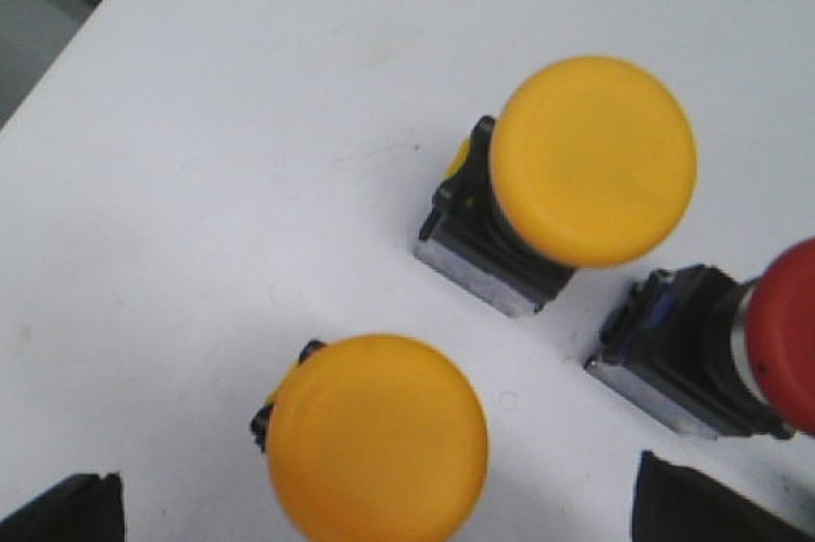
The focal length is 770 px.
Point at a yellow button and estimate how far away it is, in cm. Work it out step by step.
Location: (591, 148)
Edge pixels: (593, 57), (593, 265)
Apparent span = 265 - 57 = 208 px
Real span ~ 3.8 cm
Distance = focal length * real span / apparent span = 770 * 3.8 / 208 = 14.1 cm
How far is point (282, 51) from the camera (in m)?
0.213
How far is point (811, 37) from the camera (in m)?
0.234
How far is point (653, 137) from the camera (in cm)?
14.2
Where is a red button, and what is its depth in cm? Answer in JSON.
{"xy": [812, 326], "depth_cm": 14.3}
